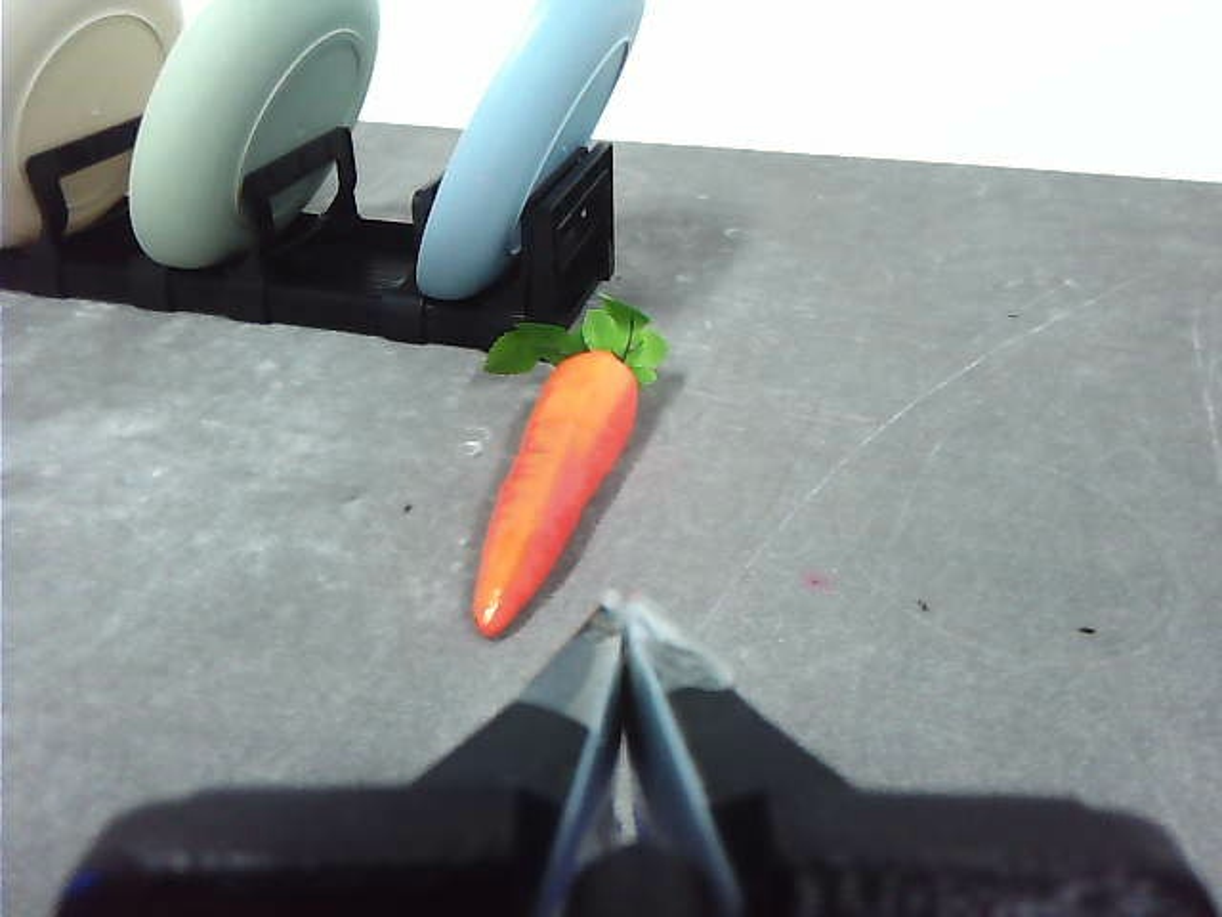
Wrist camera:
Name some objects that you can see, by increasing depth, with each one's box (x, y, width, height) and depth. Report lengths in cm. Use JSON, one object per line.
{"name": "orange carrot", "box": [472, 300, 194, 338], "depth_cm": 33.6}
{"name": "blue plate", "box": [416, 0, 227, 300], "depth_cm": 35.7}
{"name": "black dish rack", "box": [0, 118, 615, 232], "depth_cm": 50.5}

